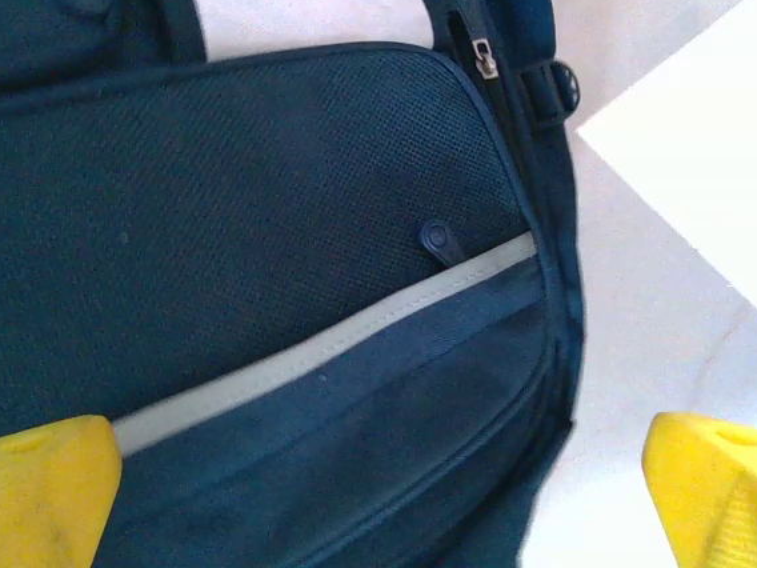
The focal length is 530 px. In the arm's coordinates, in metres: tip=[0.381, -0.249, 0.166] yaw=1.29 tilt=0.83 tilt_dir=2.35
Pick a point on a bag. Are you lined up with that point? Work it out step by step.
Bag: at (259, 220)
Spot straight below the gripper: (261, 417)
Gap right in the picture ≈ -0.002 m
Gap up in the picture ≈ 0.065 m
Picture right, in the arm's axes = (cos(yaw), sin(yaw)) = (cos(1.29), sin(1.29)) = (0.277, 0.961)
Picture up, in the arm's axes = (-sin(yaw), cos(yaw)) = (-0.961, 0.277)
Move = gap right * picture right + gap up * picture up = -0.002 * (0.277, 0.961) + 0.065 * (-0.961, 0.277) = (-0.063, 0.016) m
New position = tip + move = (0.381, -0.249) + (-0.063, 0.016) = (0.318, -0.233) m
Distance to move = sqrt((-0.063)^2 + 0.016^2) = 0.065 m
Lined up (within 0.02 m)? 0.065 >= 0.02, so no
